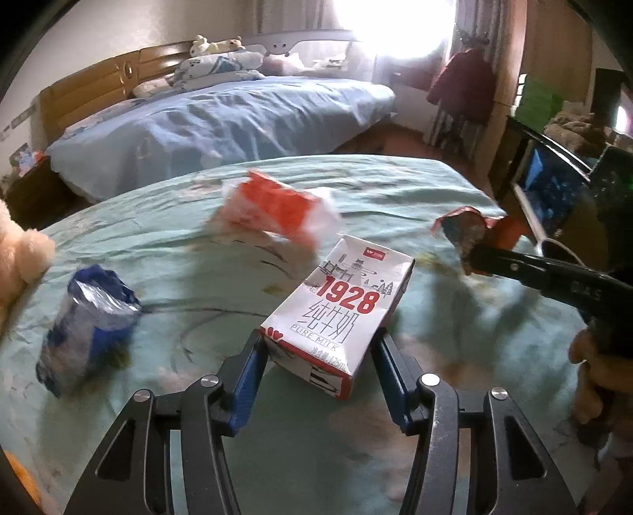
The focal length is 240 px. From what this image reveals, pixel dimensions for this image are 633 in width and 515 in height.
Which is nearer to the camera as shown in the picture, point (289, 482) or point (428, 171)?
point (289, 482)

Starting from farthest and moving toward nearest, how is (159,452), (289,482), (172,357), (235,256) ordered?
(235,256), (172,357), (289,482), (159,452)

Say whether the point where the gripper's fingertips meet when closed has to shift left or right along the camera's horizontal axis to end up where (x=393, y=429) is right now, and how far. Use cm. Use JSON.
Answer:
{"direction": "right", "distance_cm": 3.9}

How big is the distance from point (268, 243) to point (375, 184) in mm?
150

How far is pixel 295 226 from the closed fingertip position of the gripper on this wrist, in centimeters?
7.7

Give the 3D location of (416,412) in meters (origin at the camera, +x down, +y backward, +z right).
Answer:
(0.044, -0.065, 0.030)

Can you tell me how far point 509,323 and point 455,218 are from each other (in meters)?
0.097

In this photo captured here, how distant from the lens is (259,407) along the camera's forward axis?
0.113 m

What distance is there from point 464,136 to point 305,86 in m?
1.919

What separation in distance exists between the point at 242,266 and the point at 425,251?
15.1cm

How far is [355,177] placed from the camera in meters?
0.275

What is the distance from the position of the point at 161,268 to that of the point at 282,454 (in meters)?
0.159

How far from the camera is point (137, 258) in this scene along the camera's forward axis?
0.571ft

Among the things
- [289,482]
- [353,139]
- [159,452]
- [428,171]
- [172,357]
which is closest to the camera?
[159,452]

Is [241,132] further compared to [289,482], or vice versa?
[241,132]

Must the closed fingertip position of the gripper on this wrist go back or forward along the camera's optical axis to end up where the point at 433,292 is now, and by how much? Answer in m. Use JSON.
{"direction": "forward", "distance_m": 0.039}

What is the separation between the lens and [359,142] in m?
1.023

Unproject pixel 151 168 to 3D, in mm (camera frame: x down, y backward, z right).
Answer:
(-161, -292, -259)

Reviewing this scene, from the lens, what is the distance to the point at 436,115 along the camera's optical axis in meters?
1.761

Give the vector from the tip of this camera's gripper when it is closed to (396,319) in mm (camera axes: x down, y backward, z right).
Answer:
(-5, -23, 50)

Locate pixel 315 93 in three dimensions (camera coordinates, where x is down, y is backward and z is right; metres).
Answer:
(-0.527, -0.591, -0.012)

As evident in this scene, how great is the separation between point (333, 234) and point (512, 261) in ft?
0.476

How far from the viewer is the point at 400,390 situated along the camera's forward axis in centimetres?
7.2

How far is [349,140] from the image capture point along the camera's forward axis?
88.1 cm

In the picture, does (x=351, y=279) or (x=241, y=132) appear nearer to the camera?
(x=351, y=279)

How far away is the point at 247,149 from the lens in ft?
1.301

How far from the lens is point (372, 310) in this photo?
10.7 cm
